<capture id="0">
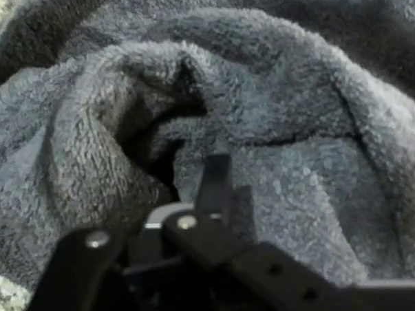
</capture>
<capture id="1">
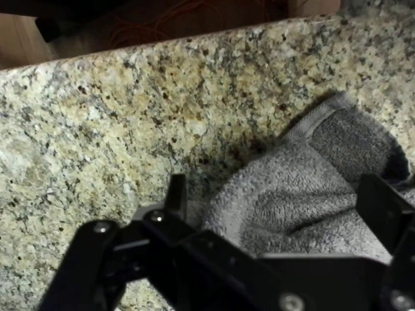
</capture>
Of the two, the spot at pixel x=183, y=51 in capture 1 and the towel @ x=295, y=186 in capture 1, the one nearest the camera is the towel @ x=295, y=186 in capture 1.
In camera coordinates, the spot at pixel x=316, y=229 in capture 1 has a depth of 20 cm.
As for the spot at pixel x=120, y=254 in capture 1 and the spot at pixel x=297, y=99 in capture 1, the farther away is the spot at pixel x=297, y=99 in capture 1.
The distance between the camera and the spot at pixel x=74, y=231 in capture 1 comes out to 36 cm.
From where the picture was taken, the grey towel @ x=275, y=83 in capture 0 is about 19 cm away.
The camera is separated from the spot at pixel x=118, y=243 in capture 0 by 11 cm.
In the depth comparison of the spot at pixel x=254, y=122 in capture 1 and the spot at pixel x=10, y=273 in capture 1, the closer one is the spot at pixel x=254, y=122 in capture 1.
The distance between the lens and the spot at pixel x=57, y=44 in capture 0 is 31 cm.
